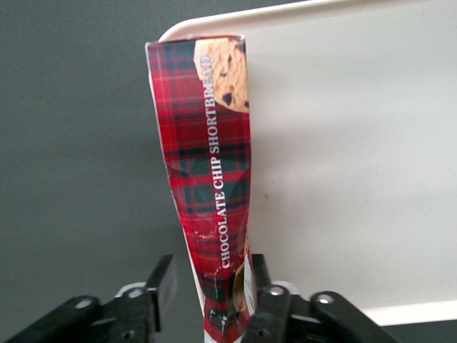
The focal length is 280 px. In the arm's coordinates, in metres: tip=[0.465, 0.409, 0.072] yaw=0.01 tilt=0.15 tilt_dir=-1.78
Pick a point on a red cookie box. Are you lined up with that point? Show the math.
Red cookie box: at (211, 186)
Spot straight below the gripper: (209, 263)
Gap right in the image ≈ 0.005 m
Gap up in the image ≈ 0.056 m
Image right, in the arm's axes = (cos(yaw), sin(yaw)) = (cos(0.01), sin(0.01)) = (1.000, 0.010)
Image up, in the arm's axes = (-sin(yaw), cos(yaw)) = (-0.010, 1.000)
Move = gap right × image right + gap up × image up = 0.005 × (1.000, 0.010) + 0.056 × (-0.010, 1.000) = (0.004, 0.056) m
New position = tip + move = (0.465, 0.409) + (0.004, 0.056) = (0.469, 0.465) m
Length of the move = √(0.004² + 0.056²) = 0.056 m
Lined up (within 0.02 m)? 0.056 ≥ 0.02, so no
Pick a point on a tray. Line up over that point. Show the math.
Tray: at (357, 157)
Spot straight below the gripper: (209, 263)
Gap right in the image ≈ 0.098 m
Gap up in the image ≈ 0.053 m
Image right, in the arm's axes = (cos(yaw), sin(yaw)) = (cos(0.01), sin(0.01)) = (1.000, 0.010)
Image up, in the arm's axes = (-sin(yaw), cos(yaw)) = (-0.010, 1.000)
Move = gap right × image right + gap up × image up = 0.098 × (1.000, 0.010) + 0.053 × (-0.010, 1.000) = (0.097, 0.054) m
New position = tip + move = (0.465, 0.409) + (0.097, 0.054) = (0.562, 0.463) m
Length of the move = √(0.097² + 0.054²) = 0.111 m
Lined up before moving (within 0.02 m)? 0.111 ≥ 0.02, so no
